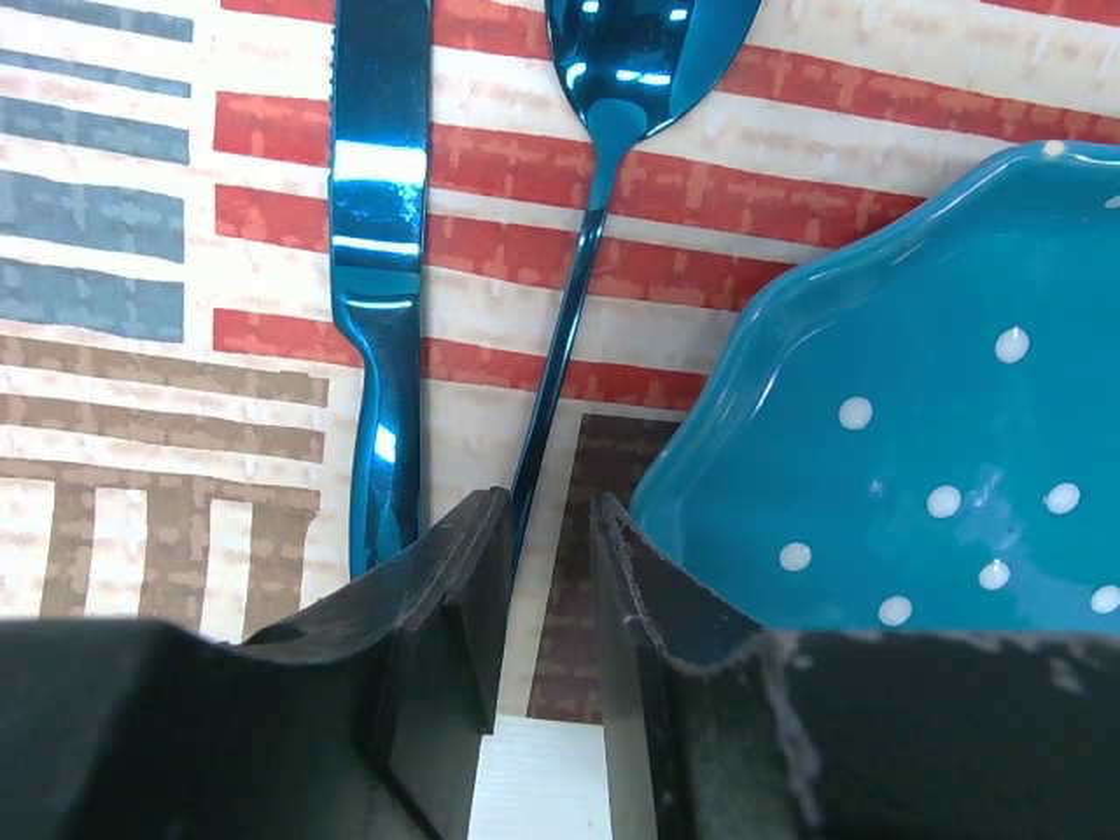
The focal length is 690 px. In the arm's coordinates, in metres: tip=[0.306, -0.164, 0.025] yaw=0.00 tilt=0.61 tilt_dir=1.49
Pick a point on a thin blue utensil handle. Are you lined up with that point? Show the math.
Thin blue utensil handle: pixel (382, 328)
Spot straight below the gripper: (545, 480)
Gap right in the picture ≈ -0.034 m
Gap up in the picture ≈ 0.037 m
Picture right, in the arm's axes = (cos(yaw), sin(yaw)) = (cos(0.00), sin(0.00)) = (1.000, 0.000)
Picture up, in the arm's axes = (-sin(yaw), cos(yaw)) = (0.000, 1.000)
Move = gap right × picture right + gap up × picture up = -0.034 × (1.000, 0.000) + 0.037 × (0.000, 1.000) = (-0.034, 0.037) m
New position = tip + move = (0.306, -0.164) + (-0.034, 0.037) = (0.272, -0.127) m
Length of the move = √((-0.034)² + 0.037²) = 0.050 m
Lined up (within 0.02 m)? 0.050 ≥ 0.02, so no
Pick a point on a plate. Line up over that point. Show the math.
Plate: pixel (893, 455)
Spot straight below the gripper: (545, 480)
Gap right in the picture ≈ 0.081 m
Gap up in the picture ≈ 0.007 m
Picture right, in the arm's axes = (cos(yaw), sin(yaw)) = (cos(0.00), sin(0.00)) = (1.000, 0.000)
Picture up, in the arm's axes = (-sin(yaw), cos(yaw)) = (0.000, 1.000)
Move = gap right × picture right + gap up × picture up = 0.081 × (1.000, 0.000) + 0.007 × (0.000, 1.000) = (0.081, 0.007) m
New position = tip + move = (0.306, -0.164) + (0.081, 0.007) = (0.387, -0.157) m
Length of the move = √(0.081² + 0.007²) = 0.081 m
Lined up before moving (within 0.02 m)? 0.081 ≥ 0.02, so no
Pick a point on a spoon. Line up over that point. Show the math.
Spoon: pixel (636, 62)
Spot straight below the gripper: (545, 480)
Gap right in the picture ≈ 0.018 m
Gap up in the picture ≈ 0.087 m
Picture right, in the arm's axes = (cos(yaw), sin(yaw)) = (cos(0.00), sin(0.00)) = (1.000, 0.000)
Picture up, in the arm's axes = (-sin(yaw), cos(yaw)) = (0.000, 1.000)
Move = gap right × picture right + gap up × picture up = 0.018 × (1.000, 0.000) + 0.087 × (0.000, 1.000) = (0.018, 0.087) m
New position = tip + move = (0.306, -0.164) + (0.018, 0.087) = (0.324, -0.077) m
Length of the move = √(0.018² + 0.087²) = 0.089 m
Lined up before moving (within 0.02 m)? 0.089 ≥ 0.02, so no
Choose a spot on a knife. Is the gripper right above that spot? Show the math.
Knife: pixel (382, 35)
Spot straight below the gripper: (545, 480)
Gap right in the picture ≈ -0.031 m
Gap up in the picture ≈ 0.093 m
Picture right, in the arm's axes = (cos(yaw), sin(yaw)) = (cos(0.00), sin(0.00)) = (1.000, 0.000)
Picture up, in the arm's axes = (-sin(yaw), cos(yaw)) = (0.000, 1.000)
Move = gap right × picture right + gap up × picture up = -0.031 × (1.000, 0.000) + 0.093 × (0.000, 1.000) = (-0.031, 0.093) m
New position = tip + move = (0.306, -0.164) + (-0.031, 0.093) = (0.275, -0.071) m
Length of the move = √((-0.031)² + 0.093²) = 0.098 m
Lined up (within 0.02 m)? 0.098 ≥ 0.02, so no
